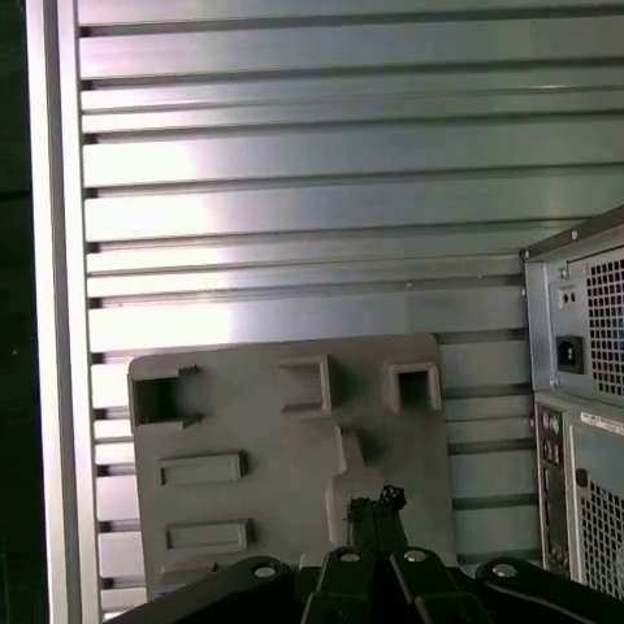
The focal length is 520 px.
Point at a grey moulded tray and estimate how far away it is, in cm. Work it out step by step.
Location: (259, 438)
Opposite edges: (138, 477), (446, 447)
Size in pixels = sqrt((446 - 138)^2 + (477 - 447)^2) = 309 px
Physical size: about 21.4 cm
Depth = focal length * physical size / size in pixels = 520 * 21.4 / 309 = 36.0 cm
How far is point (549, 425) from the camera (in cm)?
33.7
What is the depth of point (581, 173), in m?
0.372
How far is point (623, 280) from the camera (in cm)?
26.7
